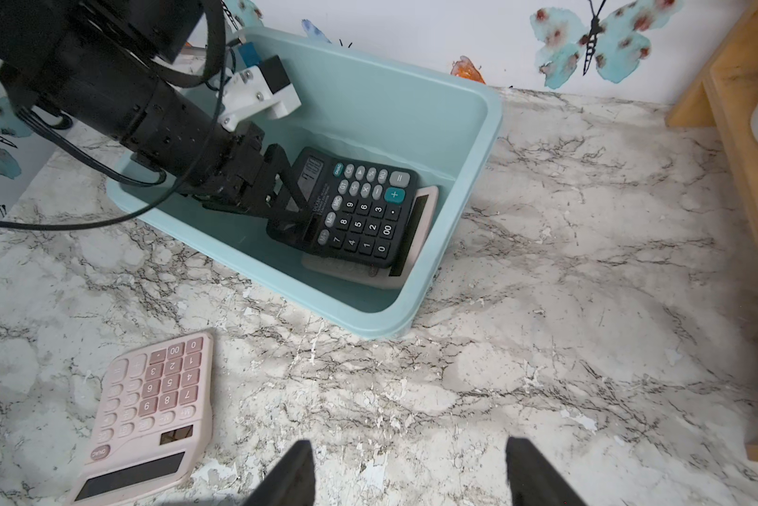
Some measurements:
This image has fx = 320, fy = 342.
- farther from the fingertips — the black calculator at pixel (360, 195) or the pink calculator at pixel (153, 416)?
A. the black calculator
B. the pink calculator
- B
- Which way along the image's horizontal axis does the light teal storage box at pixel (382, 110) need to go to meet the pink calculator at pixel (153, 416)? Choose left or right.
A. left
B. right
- A
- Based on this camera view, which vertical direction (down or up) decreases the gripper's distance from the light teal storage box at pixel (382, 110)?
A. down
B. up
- B
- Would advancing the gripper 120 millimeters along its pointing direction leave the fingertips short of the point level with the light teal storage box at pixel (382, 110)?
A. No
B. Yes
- B
